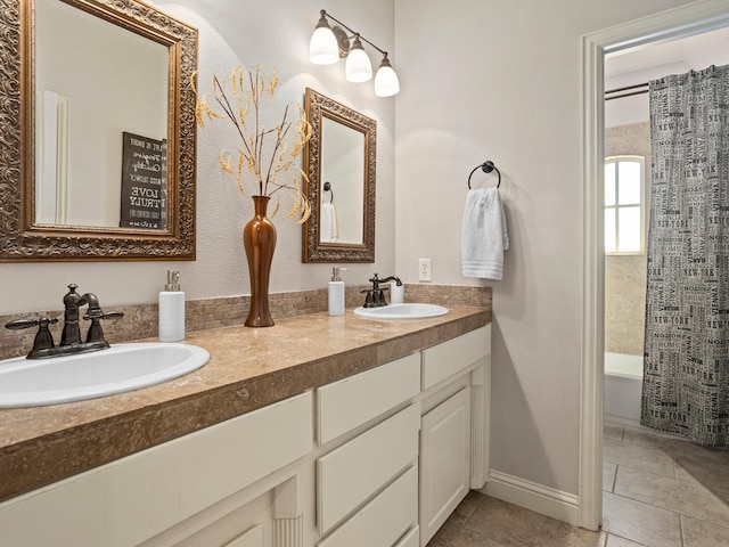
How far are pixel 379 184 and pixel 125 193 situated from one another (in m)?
1.29

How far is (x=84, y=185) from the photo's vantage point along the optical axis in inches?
43.4

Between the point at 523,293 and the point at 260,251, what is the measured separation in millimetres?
1194

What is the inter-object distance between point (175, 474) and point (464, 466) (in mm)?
1446

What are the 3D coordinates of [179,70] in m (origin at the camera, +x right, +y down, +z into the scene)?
(-0.56, -0.61, 1.29)

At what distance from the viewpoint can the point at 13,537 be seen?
1.67 feet

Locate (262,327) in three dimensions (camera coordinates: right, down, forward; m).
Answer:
(-0.34, 0.18, 1.42)

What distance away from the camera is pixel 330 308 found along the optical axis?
1.73m

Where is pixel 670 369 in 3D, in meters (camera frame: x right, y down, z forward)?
(1.88, 0.59, 2.61)

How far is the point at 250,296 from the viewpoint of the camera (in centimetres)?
151

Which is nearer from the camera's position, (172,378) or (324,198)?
(172,378)

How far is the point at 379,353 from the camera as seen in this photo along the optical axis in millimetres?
1189

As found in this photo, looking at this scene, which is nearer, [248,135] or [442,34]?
[248,135]

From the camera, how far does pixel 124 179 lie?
118 cm

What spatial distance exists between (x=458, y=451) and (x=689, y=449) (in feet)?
5.42

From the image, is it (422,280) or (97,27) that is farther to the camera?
(422,280)

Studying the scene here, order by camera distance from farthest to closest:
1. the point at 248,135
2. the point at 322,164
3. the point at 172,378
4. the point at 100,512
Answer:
the point at 322,164
the point at 248,135
the point at 172,378
the point at 100,512

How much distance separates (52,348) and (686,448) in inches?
121

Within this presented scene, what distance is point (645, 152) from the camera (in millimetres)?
3170

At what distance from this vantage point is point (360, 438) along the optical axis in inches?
44.3

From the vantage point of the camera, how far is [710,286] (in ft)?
7.97

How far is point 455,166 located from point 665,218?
1.50m

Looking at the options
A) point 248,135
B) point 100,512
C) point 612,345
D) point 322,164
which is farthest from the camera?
point 612,345
